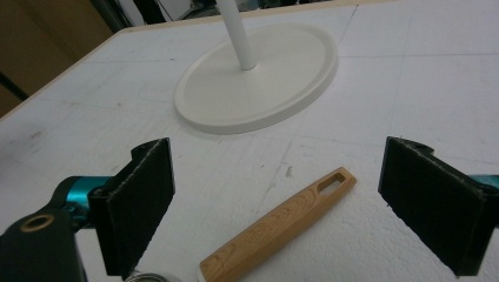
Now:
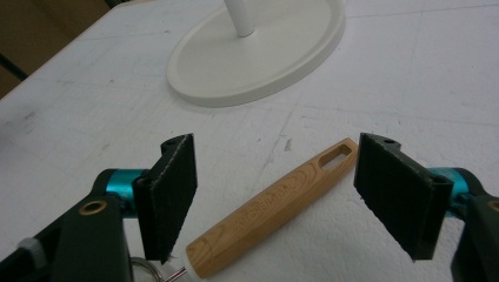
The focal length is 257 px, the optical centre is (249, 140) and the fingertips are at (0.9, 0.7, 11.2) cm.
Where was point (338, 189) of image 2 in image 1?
[334, 212]
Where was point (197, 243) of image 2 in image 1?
[210, 260]
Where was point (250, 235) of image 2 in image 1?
[257, 253]
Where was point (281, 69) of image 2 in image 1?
[282, 102]
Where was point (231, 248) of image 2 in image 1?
[241, 264]
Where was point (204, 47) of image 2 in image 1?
[209, 77]
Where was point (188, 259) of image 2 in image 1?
[202, 274]
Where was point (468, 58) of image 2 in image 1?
[443, 99]
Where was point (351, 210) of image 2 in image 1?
[345, 231]
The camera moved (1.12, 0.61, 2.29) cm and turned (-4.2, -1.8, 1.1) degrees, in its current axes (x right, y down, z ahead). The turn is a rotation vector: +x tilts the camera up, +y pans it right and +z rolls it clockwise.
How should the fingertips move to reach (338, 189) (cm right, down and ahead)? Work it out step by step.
In image 1: (334, 212)
Lens distortion: small
With the camera's turn undone = (334, 212) rotated by (4.2, 1.8, -1.1) degrees = (343, 191)
Parallax in x = 343 - 338 = 5 px, too small to triangulate
Estimated depth ≈ 15.3 cm
Right of the camera = (x - centre x) · depth / focal length = (338 - 249) · 15.3 / 257 = 5.3 cm
Down from the camera = (y - centre y) · depth / focal length = (189 - 140) · 15.3 / 257 = 2.9 cm
From the fingertips = (right, down, depth) - fingertips = (5.3, 2.9, 15.3) - (0.9, 0.7, 11.2) = (4.4, 2.2, 4.1) cm
Would closing now pinch that exact spot? no
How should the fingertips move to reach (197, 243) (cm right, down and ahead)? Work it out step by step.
In image 1: (210, 260)
Lens distortion: small
With the camera's turn undone = (210, 260) rotated by (4.2, 1.8, -1.1) degrees = (221, 238)
Parallax in x = 221 - 197 = 24 px
Pixels from centre = 221 - 249 = -28 px
Depth = (focal length · move right - pixels from centre · move ahead) / parallax = (257 · 1.12 - (-28) · 2.29) / 24 = (287.84 - (-64.12)) / 24 = 351.96 / 24 = 14.7 cm
Right of the camera = (x - centre x) · depth / focal length = (197 - 249) · 14.7 / 257 = -3.0 cm
Down from the camera = (y - centre y) · depth / focal length = (243 - 140) · 14.7 / 257 = 5.9 cm
From the fingertips = (right, down, depth) - fingertips = (-3.0, 5.9, 14.7) - (0.9, 0.7, 11.2) = (-3.9, 5.2, 3.5) cm
Would closing now pinch that exact spot? no
